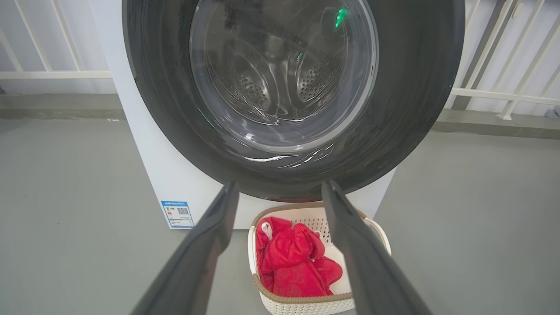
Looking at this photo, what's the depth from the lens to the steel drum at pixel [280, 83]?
42.1 cm.
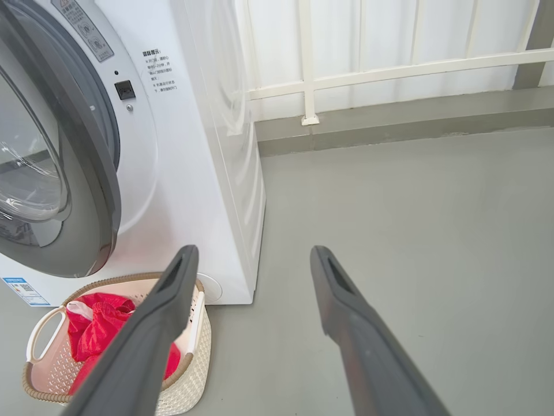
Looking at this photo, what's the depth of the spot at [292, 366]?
49.8 cm.
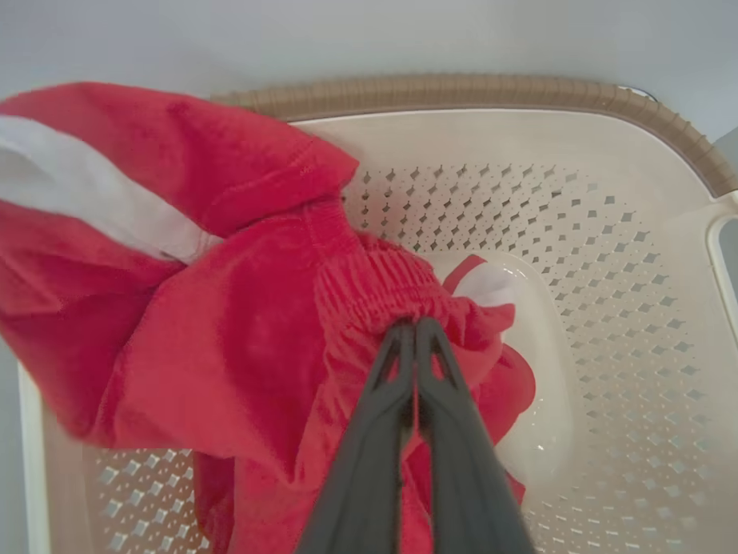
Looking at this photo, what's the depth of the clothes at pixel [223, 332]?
13.0 cm.
